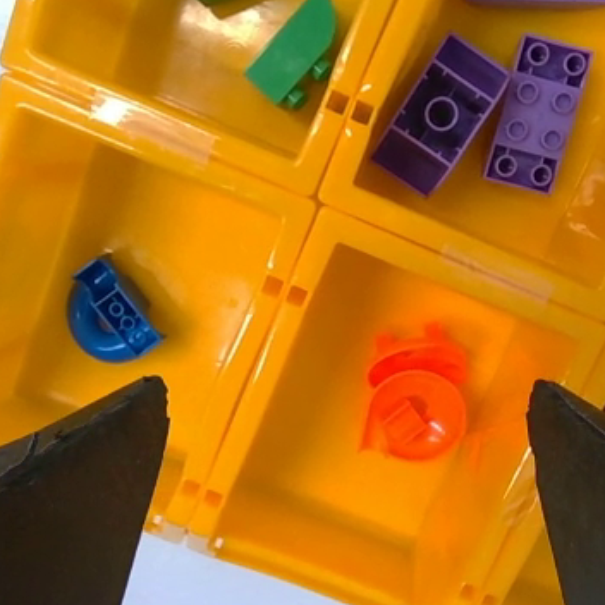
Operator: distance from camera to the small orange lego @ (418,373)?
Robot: About 12.3 in
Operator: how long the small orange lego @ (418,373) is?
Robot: About 2.4 in
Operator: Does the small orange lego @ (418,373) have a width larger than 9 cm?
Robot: Nope
